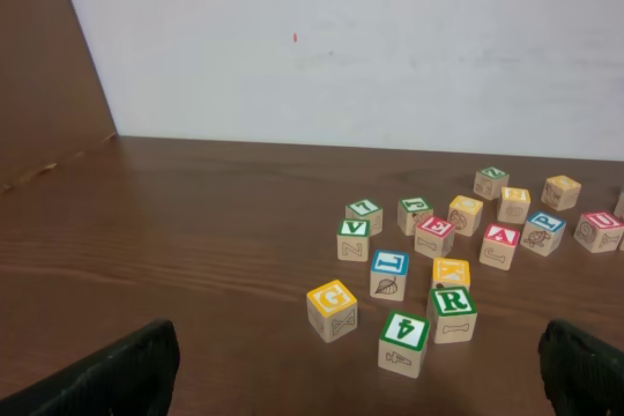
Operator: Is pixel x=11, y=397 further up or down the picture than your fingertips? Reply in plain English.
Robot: Pixel x=11, y=397 is further down in the picture.
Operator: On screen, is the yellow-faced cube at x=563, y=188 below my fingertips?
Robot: No.
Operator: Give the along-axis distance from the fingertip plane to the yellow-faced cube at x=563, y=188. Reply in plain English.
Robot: About 13.1 inches along the axis.
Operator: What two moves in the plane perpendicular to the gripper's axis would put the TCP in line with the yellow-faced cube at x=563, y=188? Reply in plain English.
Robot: Aligning the claw with the yellow-faced cube at x=563, y=188 in the gripper's frame takes 9.5 inches to the right and 3.9 inches down.
